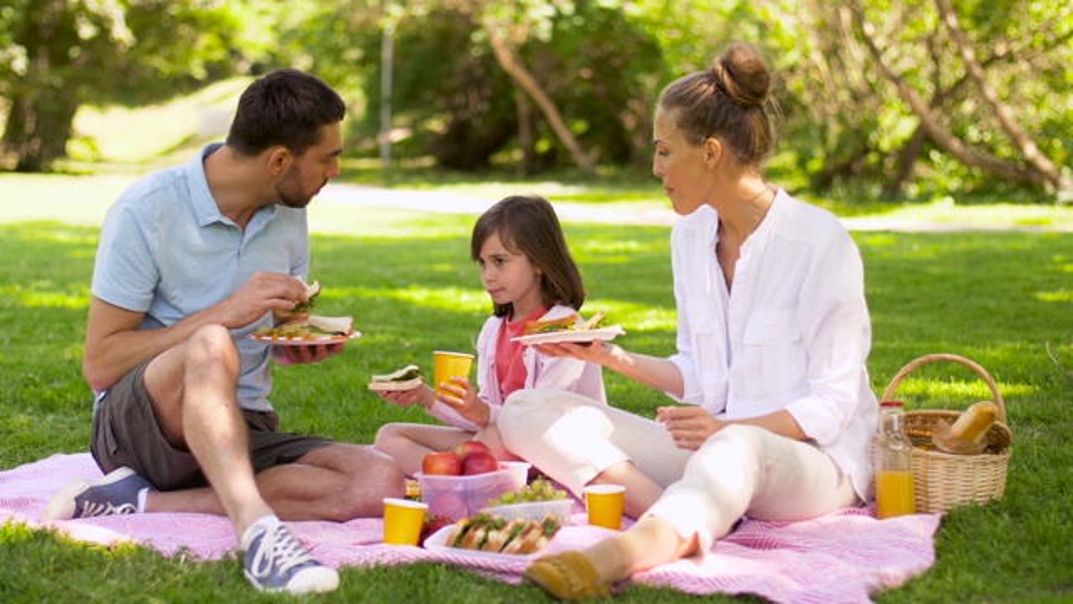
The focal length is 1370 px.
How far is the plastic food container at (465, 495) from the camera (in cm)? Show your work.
Edges: (420, 493), (527, 480)
Physical size ≈ 33.0 cm
Size in pixels = √((527 − 420)² + (493 − 480)²) = 108 px
Distance = focal length × physical size ÷ size in pixels = 1370 × 33.0 ÷ 108 = 418.6 cm
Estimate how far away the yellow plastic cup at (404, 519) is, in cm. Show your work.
Edges: (404, 498), (404, 545)
Physical size ≈ 13.0 cm
Size in pixels = 545 − 498 = 47 px
Distance = focal length × physical size ÷ size in pixels = 1370 × 13.0 ÷ 47 = 378.9 cm
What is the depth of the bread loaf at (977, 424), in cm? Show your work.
Edges: (991, 401), (959, 439)
Physical size ≈ 14.9 cm
Size in pixels = √((991 − 959)² + (439 − 401)²) = 50 px
Distance = focal length × physical size ÷ size in pixels = 1370 × 14.9 ÷ 50 = 408.3 cm
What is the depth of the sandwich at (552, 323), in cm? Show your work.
Edges: (525, 329), (579, 320)
Physical size ≈ 16.8 cm
Size in pixels = √((579 − 525)² + (329 − 320)²) = 55 px
Distance = focal length × physical size ÷ size in pixels = 1370 × 16.8 ÷ 55 = 418.5 cm
